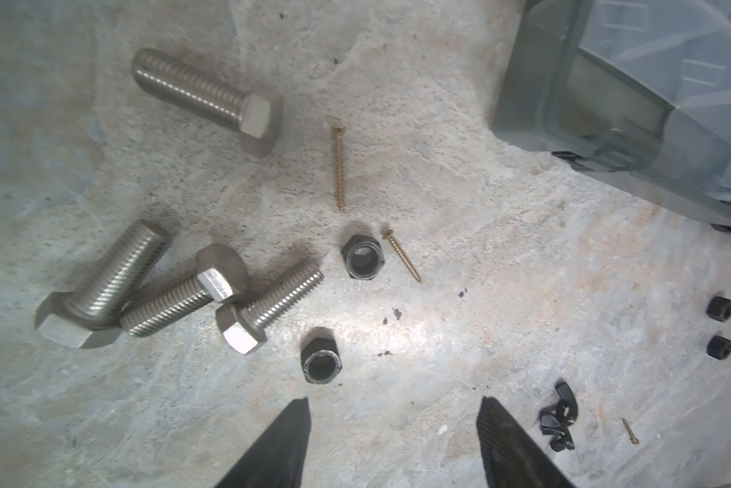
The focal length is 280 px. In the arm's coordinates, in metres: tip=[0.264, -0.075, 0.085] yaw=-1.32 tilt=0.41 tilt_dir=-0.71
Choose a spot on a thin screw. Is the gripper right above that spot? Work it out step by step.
Thin screw: pixel (389, 233)
Where the gripper would land: (345, 310)
Gap right in the picture ≈ 0.025 m
Gap up in the picture ≈ 0.042 m
Picture right, in the arm's axes = (cos(yaw), sin(yaw)) = (cos(-1.32), sin(-1.32)) = (0.248, -0.969)
Picture up, in the arm's axes = (-sin(yaw), cos(yaw)) = (0.969, 0.248)
Move = gap right * picture right + gap up * picture up = 0.025 * (0.248, -0.969) + 0.042 * (0.969, 0.248) = (0.047, -0.014) m
Goal = tip + move = (0.264, -0.075) + (0.047, -0.014) = (0.311, -0.089) m
Distance to move = sqrt(0.047^2 + (-0.014)^2) = 0.049 m
Lined up (within 0.02 m)? 0.049 >= 0.02, so no
